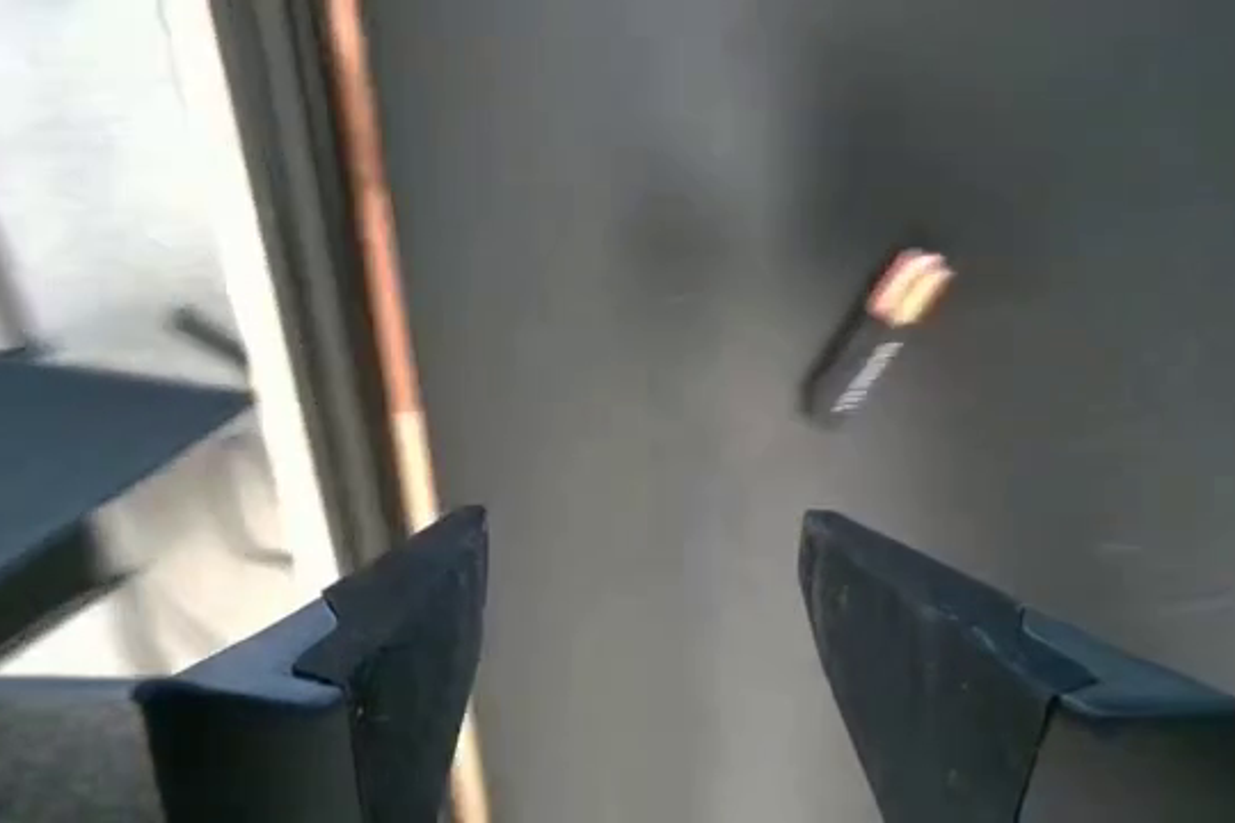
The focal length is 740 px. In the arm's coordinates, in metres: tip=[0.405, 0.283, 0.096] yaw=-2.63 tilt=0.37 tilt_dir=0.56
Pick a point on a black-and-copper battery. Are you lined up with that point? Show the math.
Black-and-copper battery: pixel (911, 282)
Going straight down, the gripper lands at: (747, 377)
Offset right in the image ≈ 0.034 m
Offset up in the image ≈ 0.026 m
Image right, in the arm's axes = (cos(yaw), sin(yaw)) = (cos(-2.63), sin(-2.63)) = (-0.872, -0.490)
Image up, in the arm's axes = (-sin(yaw), cos(yaw)) = (0.490, -0.872)
Move = offset right * image right + offset up * image up = 0.034 * (-0.872, -0.490) + 0.026 * (0.490, -0.872) = (-0.017, -0.039) m
Target = tip + move = (0.405, 0.283) + (-0.017, -0.039) = (0.388, 0.244) m
Length of the move = sqrt((-0.017)^2 + (-0.039)^2) = 0.043 m
Lined up (within 0.02 m)? 0.043 >= 0.02, so no
